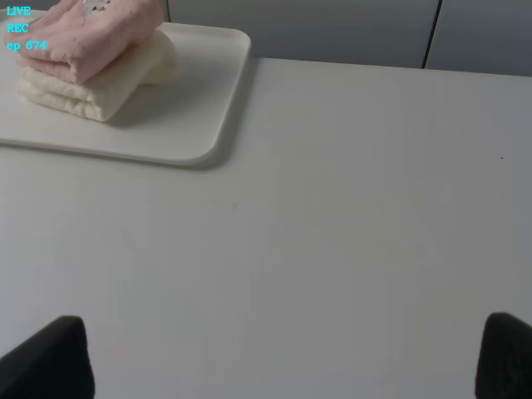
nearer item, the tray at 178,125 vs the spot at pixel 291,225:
the spot at pixel 291,225
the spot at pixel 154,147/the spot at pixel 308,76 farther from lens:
the spot at pixel 308,76
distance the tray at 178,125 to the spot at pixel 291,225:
19.2 centimeters
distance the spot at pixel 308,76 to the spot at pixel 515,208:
29.2 centimeters
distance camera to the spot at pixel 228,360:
38.5 centimeters
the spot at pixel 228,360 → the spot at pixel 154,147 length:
25.9 centimeters
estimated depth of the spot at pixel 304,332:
40.1 centimeters
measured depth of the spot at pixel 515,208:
49.4 centimeters
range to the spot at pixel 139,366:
38.1 centimeters
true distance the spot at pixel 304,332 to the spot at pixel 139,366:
12.9 centimeters
